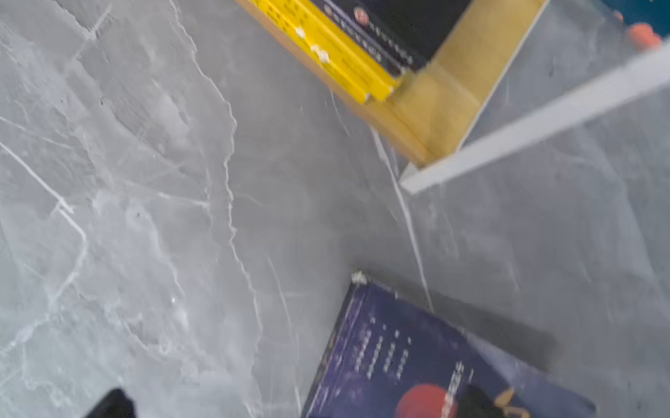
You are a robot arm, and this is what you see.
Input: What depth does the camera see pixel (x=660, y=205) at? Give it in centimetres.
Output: It's about 37.5cm away.
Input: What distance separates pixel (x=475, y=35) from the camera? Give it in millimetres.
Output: The depth is 281mm.
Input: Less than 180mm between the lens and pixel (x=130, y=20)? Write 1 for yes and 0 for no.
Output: 0
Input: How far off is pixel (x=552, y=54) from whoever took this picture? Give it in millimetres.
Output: Around 358mm.
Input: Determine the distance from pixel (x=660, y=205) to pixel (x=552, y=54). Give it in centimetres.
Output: Somewhere around 14.0cm.
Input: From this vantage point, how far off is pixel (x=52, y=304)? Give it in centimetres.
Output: Its depth is about 21.7cm.
